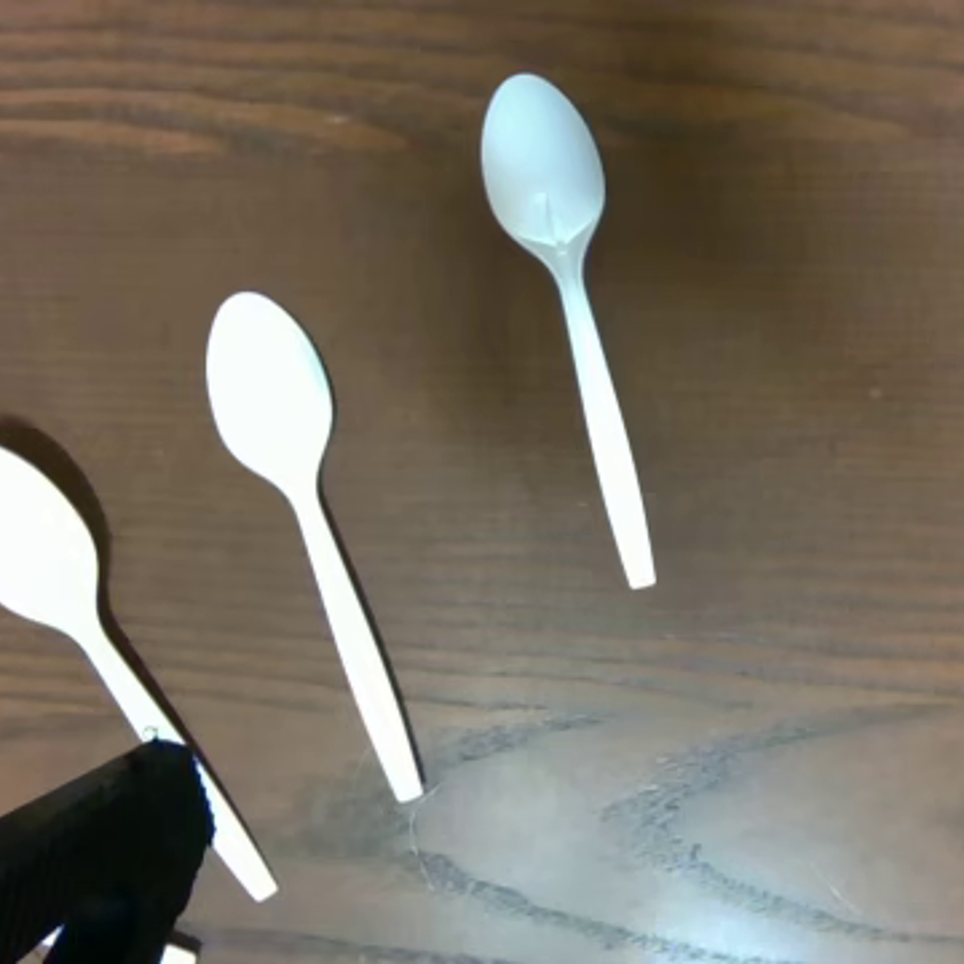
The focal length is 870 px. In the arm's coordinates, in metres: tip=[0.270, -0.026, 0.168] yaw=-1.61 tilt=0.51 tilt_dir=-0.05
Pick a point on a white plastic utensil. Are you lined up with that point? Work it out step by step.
White plastic utensil: pixel (534, 151)
Spot straight below the gripper: (592, 625)
Error right in the image ≈ -0.020 m
Error up in the image ≈ 0.150 m
Image right, in the arm's axes = (cos(yaw), sin(yaw)) = (cos(-1.61), sin(-1.61)) = (-0.039, -0.999)
Image up, in the arm's axes = (-sin(yaw), cos(yaw)) = (0.999, -0.039)
Move = error right · image right + error up · image up = -0.020 · (-0.039, -0.999) + 0.150 · (0.999, -0.039) = (0.151, 0.014) m
Goal = tip + move = (0.270, -0.026) + (0.151, 0.014) = (0.421, -0.012) m
Distance to move = √(0.151² + 0.014²) = 0.152 m
Lined up (within 0.02 m)? 0.152 ≥ 0.02, so no
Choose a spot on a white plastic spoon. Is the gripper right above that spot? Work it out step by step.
White plastic spoon: pixel (12, 520)
Spot straight below the gripper: (592, 625)
Error right in the image ≈ -0.180 m
Error up in the image ≈ 0.032 m
Image right, in the arm's axes = (cos(yaw), sin(yaw)) = (cos(-1.61), sin(-1.61)) = (-0.039, -0.999)
Image up, in the arm's axes = (-sin(yaw), cos(yaw)) = (0.999, -0.039)
Move = error right · image right + error up · image up = -0.180 · (-0.039, -0.999) + 0.032 · (0.999, -0.039) = (0.039, 0.179) m
Goal = tip + move = (0.270, -0.026) + (0.039, 0.179) = (0.309, 0.153) m
Distance to move = √(0.039² + 0.179²) = 0.183 m
Lined up (within 0.02 m)? 0.183 ≥ 0.02, so no
